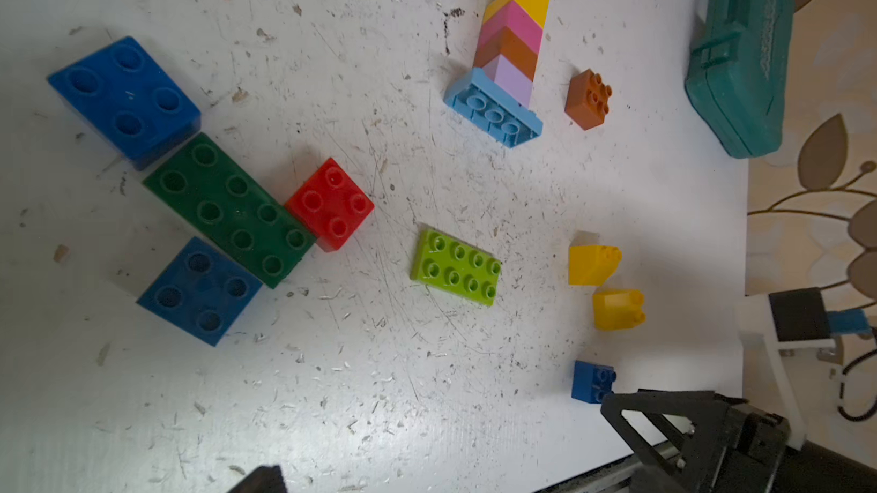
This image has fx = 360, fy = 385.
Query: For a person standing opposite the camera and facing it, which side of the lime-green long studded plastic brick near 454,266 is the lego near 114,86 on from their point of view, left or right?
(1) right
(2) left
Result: 1
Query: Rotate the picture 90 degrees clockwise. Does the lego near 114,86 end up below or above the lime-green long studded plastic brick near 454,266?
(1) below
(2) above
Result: 2
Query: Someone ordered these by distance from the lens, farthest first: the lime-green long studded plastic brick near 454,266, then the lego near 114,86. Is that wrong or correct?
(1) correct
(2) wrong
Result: 1
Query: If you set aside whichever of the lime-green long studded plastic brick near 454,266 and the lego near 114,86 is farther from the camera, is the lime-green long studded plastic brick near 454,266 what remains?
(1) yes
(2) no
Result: 2
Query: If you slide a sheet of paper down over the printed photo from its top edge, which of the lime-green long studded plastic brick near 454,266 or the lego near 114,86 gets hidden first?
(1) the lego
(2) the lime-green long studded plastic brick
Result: 1
